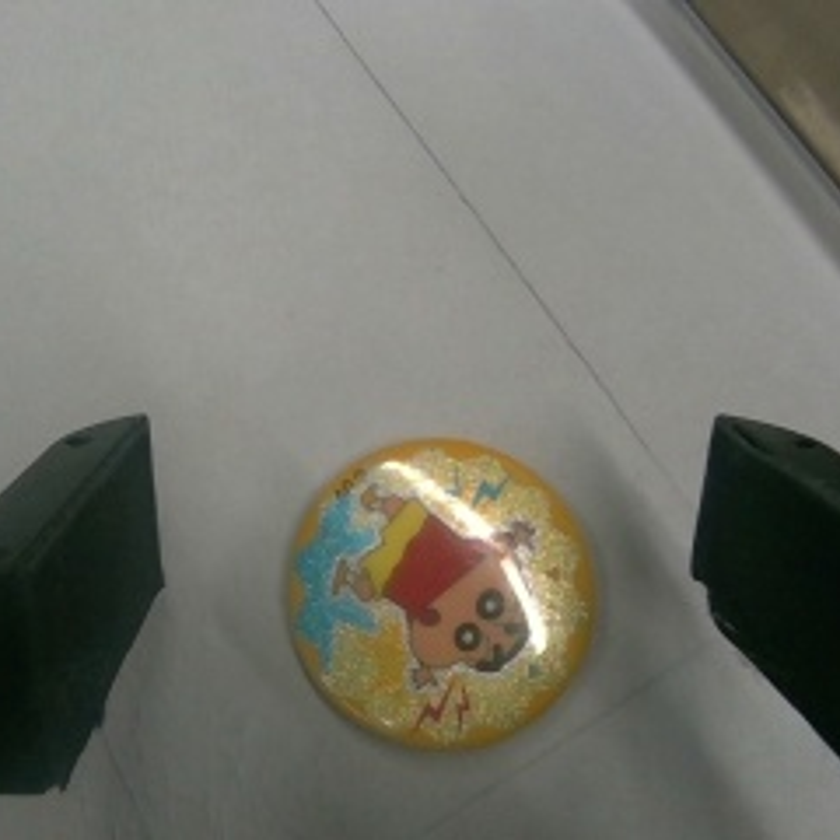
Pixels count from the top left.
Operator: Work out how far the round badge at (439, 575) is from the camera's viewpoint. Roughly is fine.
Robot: 11 cm
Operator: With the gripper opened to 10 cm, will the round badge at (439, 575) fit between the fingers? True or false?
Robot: true
